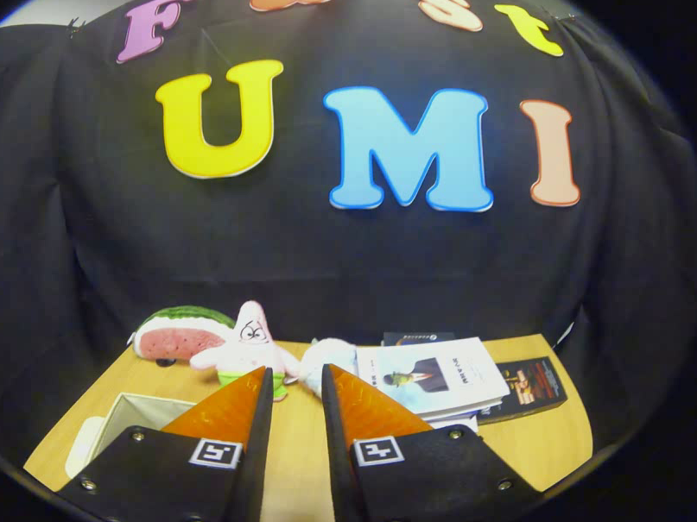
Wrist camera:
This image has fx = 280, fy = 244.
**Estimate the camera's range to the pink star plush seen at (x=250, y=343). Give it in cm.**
52.0 centimetres.

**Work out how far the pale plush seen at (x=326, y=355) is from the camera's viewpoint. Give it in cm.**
52.0 centimetres.

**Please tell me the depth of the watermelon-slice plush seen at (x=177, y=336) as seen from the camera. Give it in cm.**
52.6 centimetres.

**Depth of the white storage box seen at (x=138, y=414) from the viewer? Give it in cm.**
28.6 centimetres.

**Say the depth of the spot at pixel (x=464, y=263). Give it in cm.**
64.3 centimetres.

